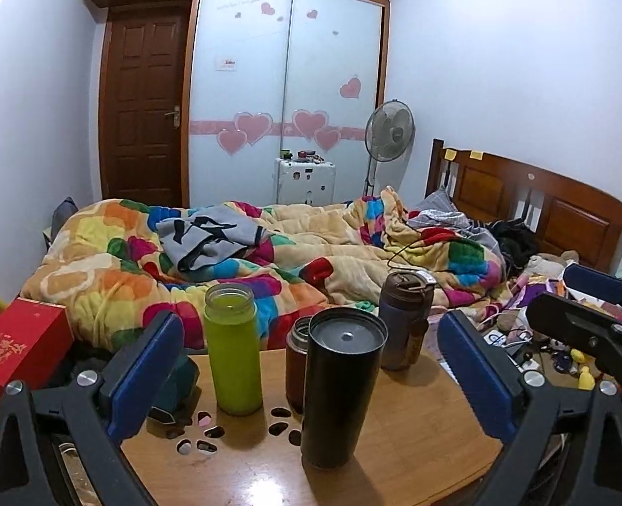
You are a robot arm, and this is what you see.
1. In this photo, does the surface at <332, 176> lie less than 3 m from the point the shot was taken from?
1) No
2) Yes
2
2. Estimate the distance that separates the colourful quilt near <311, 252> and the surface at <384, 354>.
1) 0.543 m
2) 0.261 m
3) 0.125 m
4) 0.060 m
1
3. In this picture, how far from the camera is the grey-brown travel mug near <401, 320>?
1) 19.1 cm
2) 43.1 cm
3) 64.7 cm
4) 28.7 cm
2
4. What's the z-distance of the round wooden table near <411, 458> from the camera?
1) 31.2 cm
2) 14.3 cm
1
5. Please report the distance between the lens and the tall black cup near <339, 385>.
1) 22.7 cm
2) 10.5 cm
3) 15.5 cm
1
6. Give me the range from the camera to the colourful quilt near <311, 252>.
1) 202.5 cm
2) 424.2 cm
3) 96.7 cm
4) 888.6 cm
3
